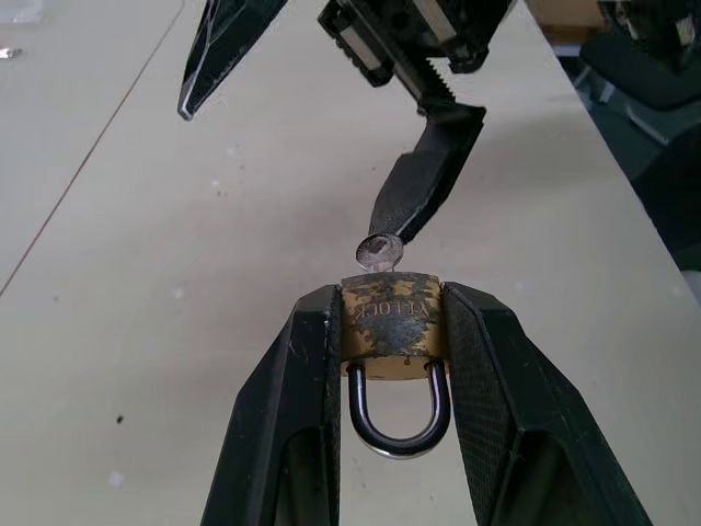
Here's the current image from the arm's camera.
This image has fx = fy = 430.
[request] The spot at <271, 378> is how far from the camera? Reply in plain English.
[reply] I'd estimate 68 mm.
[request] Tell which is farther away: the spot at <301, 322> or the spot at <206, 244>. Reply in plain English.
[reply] The spot at <206, 244> is farther.
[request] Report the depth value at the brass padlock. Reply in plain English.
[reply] Depth: 90 mm.
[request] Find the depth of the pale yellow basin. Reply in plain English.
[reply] I can't find the pale yellow basin in this picture.
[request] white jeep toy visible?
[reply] No.
